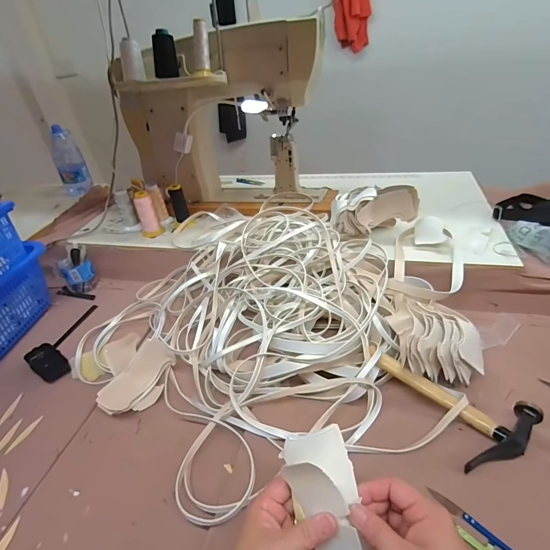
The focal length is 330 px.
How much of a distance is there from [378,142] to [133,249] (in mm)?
1540

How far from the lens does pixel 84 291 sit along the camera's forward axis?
893 millimetres

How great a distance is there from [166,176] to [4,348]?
0.604 meters

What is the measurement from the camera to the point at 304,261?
0.718 metres

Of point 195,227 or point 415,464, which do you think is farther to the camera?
point 195,227

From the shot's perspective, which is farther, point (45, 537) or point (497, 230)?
point (497, 230)

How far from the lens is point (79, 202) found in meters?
1.223

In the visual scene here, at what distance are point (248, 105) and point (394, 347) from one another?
711 millimetres

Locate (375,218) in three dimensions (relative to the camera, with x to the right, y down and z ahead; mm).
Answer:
(233, -131, 770)

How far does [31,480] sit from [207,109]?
0.899 m

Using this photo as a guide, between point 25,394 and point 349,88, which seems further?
point 349,88

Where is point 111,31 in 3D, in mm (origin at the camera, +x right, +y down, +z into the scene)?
(-392, -584, 798)

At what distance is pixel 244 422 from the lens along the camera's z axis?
0.518 metres

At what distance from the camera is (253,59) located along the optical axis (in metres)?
0.805

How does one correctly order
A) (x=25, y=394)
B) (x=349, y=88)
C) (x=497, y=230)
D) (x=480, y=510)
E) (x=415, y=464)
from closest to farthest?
(x=480, y=510), (x=415, y=464), (x=25, y=394), (x=497, y=230), (x=349, y=88)

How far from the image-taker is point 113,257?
89.9cm

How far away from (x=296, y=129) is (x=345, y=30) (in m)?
0.519

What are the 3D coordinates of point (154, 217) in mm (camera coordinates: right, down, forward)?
(-330, -158, 910)

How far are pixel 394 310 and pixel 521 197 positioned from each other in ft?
1.745

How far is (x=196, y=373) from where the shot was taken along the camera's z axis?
61.2 centimetres

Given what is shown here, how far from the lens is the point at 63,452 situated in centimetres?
54.5

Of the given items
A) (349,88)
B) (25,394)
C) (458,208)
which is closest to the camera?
(25,394)

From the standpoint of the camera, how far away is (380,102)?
178.7cm
